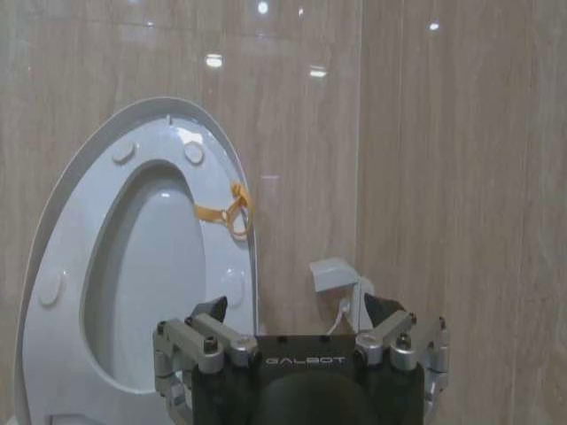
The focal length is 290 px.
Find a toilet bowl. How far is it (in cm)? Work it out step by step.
Location: (125, 257)
Endpoints: (28, 261), (255, 261)
Span in the image = 255 - 28 = 227 px
Real span ≈ 38.5 cm
Distance = focal length · real span / span in the image = 290 · 38.5 / 227 = 49.2 cm
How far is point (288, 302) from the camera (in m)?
0.840
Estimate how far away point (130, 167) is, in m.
0.533
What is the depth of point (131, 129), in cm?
56.7
